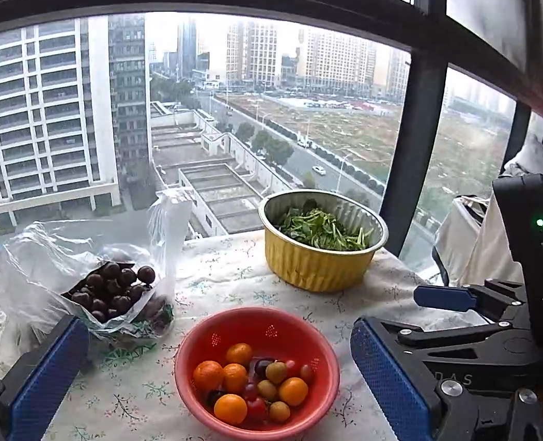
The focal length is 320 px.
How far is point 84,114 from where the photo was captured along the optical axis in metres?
0.484

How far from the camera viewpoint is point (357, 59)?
2.374 feet

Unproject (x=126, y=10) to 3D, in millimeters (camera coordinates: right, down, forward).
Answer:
(-201, -319, 365)

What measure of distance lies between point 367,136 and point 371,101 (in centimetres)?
10.5

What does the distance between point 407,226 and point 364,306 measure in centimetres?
52.2

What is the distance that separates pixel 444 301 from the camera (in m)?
0.231

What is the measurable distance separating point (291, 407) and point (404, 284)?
35.9cm

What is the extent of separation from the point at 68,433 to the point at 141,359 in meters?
0.152

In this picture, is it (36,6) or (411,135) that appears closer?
(36,6)

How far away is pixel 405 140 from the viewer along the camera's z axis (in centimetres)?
87.8

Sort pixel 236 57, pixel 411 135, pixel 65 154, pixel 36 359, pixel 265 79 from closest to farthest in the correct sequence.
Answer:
1. pixel 36 359
2. pixel 65 154
3. pixel 236 57
4. pixel 265 79
5. pixel 411 135

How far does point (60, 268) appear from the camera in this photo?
1.112ft

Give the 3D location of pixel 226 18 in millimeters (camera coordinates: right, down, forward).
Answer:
(-71, -389, 522)

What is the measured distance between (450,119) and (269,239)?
43.52 inches

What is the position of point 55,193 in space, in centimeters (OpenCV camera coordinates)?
(-42.1, -5.6, 52.2)

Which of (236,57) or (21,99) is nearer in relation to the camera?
(21,99)

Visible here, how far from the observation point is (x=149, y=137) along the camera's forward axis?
1.885ft

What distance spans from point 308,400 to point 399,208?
29.50 inches

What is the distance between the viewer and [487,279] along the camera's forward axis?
0.869 metres

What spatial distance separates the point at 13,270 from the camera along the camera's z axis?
266 mm

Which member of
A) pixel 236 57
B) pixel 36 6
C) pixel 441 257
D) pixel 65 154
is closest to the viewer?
pixel 36 6

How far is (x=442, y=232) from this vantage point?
113.8 centimetres

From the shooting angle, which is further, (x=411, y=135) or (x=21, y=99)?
(x=411, y=135)
